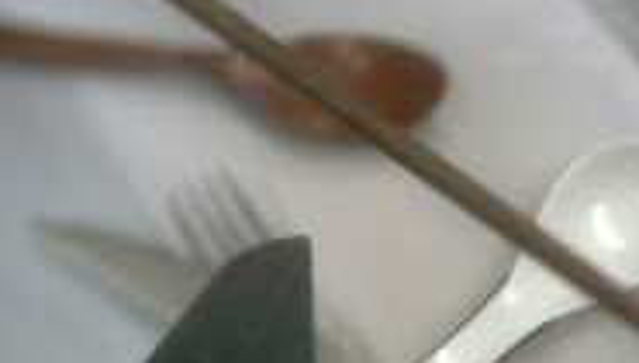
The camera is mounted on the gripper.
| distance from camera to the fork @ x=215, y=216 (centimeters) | 24.1 |
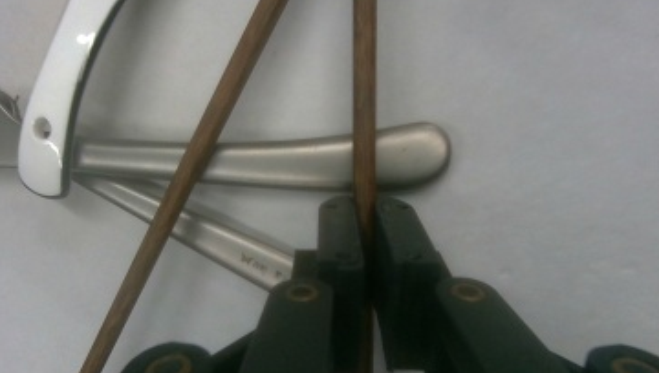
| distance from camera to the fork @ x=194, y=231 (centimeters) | 12.0 |
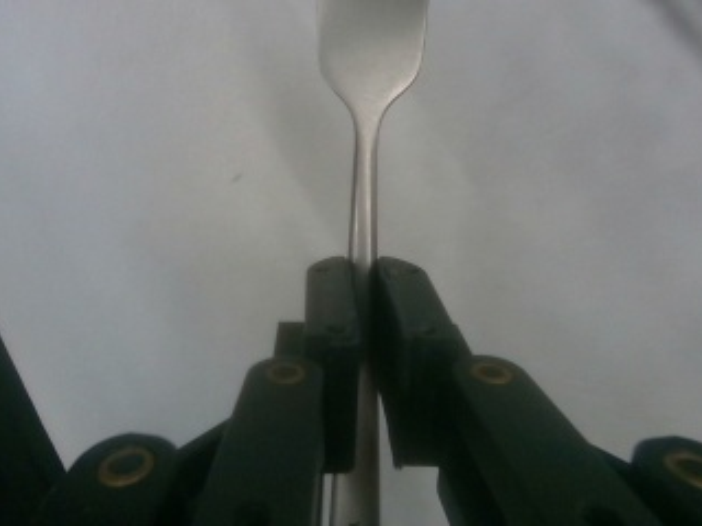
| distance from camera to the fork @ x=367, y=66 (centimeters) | 8.5 |
